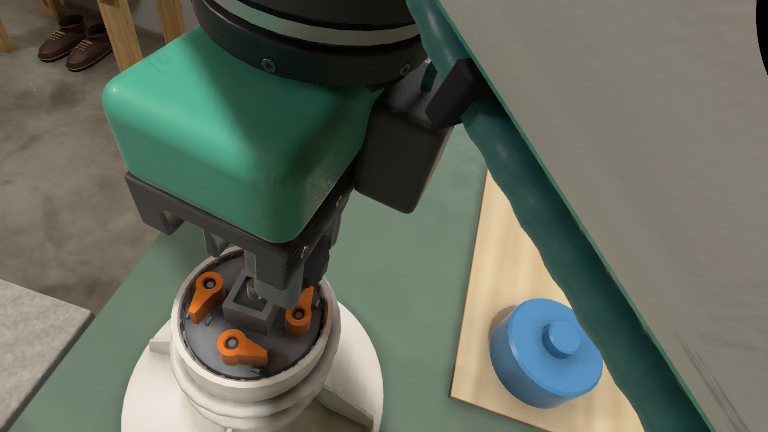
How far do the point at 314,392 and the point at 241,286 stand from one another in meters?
0.095

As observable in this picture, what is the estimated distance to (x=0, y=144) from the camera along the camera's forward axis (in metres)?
1.475

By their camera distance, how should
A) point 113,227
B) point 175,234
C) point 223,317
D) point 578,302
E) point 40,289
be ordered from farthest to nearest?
point 113,227 > point 40,289 > point 175,234 > point 223,317 > point 578,302

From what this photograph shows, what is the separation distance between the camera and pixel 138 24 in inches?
77.15

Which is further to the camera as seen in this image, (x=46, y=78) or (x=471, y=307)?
(x=46, y=78)

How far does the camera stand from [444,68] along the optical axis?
59 mm

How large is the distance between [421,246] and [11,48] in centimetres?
211.0

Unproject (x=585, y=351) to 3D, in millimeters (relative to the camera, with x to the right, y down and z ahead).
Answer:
(196, 132, 415)

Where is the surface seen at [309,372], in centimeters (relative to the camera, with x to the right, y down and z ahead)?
(-4.5, 9.4, 25.6)

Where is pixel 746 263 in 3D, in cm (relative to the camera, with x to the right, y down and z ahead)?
(1.4, 0.2, 1.7)

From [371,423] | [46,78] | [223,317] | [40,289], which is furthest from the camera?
[46,78]

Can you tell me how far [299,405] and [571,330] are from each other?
26.8 centimetres

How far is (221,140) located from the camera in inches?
3.30

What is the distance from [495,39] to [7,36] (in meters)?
2.371

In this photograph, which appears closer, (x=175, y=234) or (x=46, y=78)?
(x=175, y=234)

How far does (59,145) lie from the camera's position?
4.993 feet

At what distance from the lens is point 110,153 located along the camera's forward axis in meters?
1.546

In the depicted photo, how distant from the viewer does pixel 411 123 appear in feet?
0.364

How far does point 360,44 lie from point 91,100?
78.77 inches

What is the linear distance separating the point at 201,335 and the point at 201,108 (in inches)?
7.37

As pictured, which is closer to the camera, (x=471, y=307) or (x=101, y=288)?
(x=471, y=307)

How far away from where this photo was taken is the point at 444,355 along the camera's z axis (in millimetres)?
443

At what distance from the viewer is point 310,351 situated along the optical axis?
241mm
